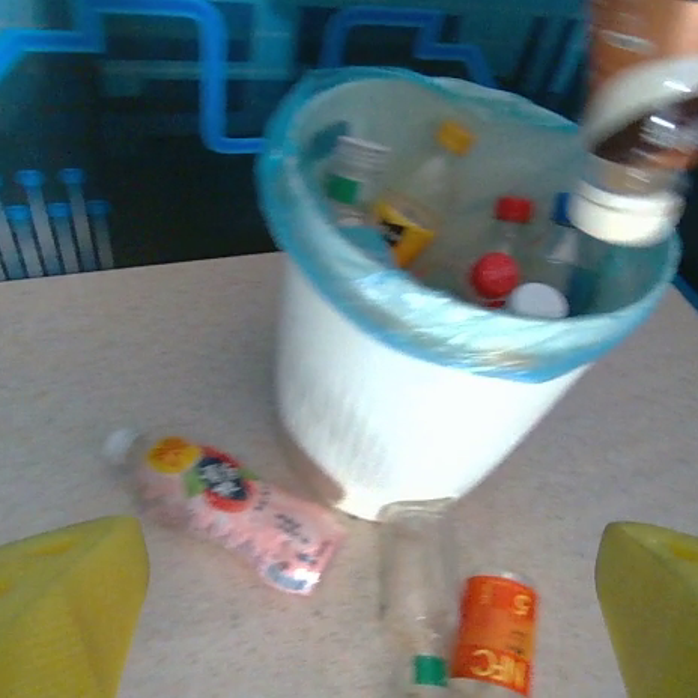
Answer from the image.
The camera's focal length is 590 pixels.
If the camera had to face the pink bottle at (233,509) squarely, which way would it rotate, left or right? Left
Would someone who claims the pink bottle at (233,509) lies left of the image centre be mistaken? No
